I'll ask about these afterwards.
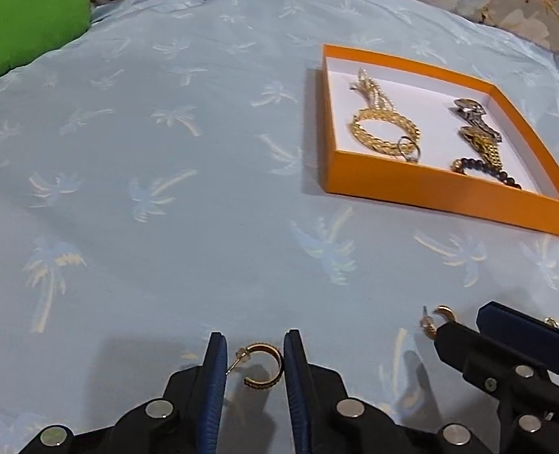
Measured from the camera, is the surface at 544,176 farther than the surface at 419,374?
Yes.
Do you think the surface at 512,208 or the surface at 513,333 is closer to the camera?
the surface at 513,333
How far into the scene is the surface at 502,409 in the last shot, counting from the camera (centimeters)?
The depth is 8.4 centimeters.
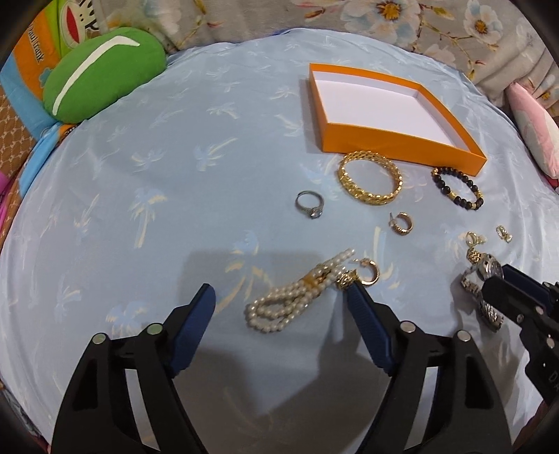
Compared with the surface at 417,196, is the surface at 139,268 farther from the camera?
No.
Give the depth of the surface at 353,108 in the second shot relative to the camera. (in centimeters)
Depth: 23.7 centimeters.
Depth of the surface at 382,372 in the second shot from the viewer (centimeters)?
I'd say 9.3 centimeters.
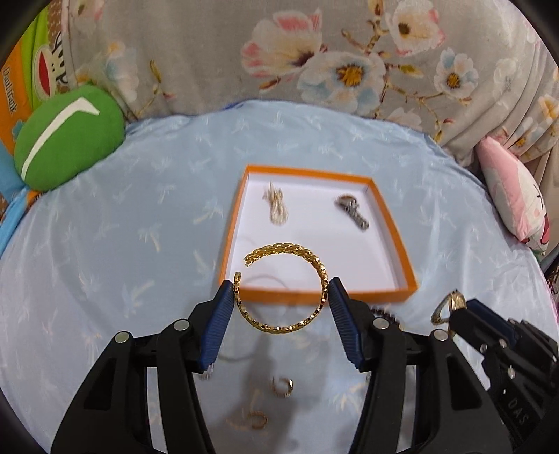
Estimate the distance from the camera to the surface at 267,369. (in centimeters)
Approximately 15.9 centimeters.
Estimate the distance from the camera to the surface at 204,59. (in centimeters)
Roughly 36.1 centimeters.
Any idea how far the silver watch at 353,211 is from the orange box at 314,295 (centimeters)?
They're about 15.8 centimeters apart.
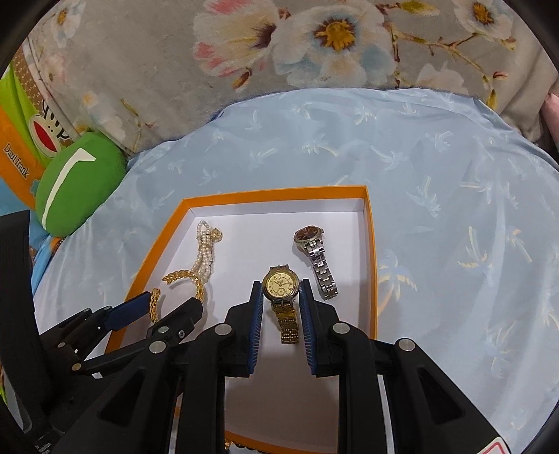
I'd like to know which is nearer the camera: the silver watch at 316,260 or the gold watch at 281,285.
The gold watch sits closer.
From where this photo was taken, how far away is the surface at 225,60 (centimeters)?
The depth is 29.5 centimeters.
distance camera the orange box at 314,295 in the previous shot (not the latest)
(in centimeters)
The depth is 18.8 centimeters.
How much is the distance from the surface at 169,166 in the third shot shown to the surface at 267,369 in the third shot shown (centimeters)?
Approximately 36.0 centimeters.
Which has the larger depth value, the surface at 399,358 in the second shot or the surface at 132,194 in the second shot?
The surface at 132,194 in the second shot, by depth.
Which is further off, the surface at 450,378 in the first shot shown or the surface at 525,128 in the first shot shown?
That would be the surface at 525,128 in the first shot shown.
